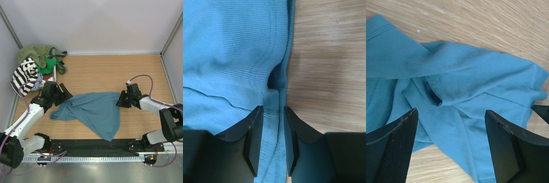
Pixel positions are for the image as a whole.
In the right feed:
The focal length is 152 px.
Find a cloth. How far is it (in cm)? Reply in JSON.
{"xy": [459, 83], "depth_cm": 26.7}
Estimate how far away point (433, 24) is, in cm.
22.5
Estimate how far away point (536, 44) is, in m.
0.368
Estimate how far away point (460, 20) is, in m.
0.246
